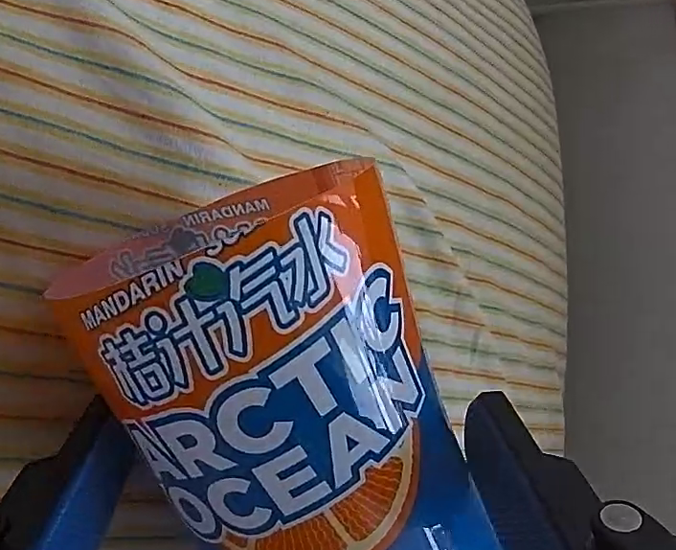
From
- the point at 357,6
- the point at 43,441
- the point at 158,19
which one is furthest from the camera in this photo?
the point at 357,6

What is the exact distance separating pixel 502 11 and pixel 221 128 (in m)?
0.187

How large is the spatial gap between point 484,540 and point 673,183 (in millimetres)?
303

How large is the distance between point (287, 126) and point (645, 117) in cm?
28.5

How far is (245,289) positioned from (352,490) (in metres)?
0.037

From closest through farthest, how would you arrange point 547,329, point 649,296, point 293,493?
point 293,493 < point 547,329 < point 649,296

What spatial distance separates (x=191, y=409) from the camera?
0.086m

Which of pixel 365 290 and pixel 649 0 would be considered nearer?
pixel 365 290

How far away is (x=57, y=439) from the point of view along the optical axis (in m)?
0.111

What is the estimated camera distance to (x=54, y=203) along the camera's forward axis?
115 millimetres

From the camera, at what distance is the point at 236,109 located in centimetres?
15.0

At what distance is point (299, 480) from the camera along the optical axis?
0.088 metres

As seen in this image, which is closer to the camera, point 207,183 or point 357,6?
point 207,183

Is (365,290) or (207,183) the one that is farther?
(207,183)

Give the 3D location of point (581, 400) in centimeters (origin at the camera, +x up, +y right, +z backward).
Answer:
(-8.1, 15.7, -35.2)

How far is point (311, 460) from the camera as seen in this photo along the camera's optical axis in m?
0.088

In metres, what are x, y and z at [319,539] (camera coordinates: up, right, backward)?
(-0.043, -0.003, -0.090)

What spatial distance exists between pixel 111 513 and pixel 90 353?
0.032 m

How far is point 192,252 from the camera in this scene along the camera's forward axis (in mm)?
82

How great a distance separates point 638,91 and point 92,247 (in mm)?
356

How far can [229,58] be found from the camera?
0.150m

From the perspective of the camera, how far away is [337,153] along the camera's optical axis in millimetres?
174

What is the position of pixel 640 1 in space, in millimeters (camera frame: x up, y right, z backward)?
(185, 212, -338)
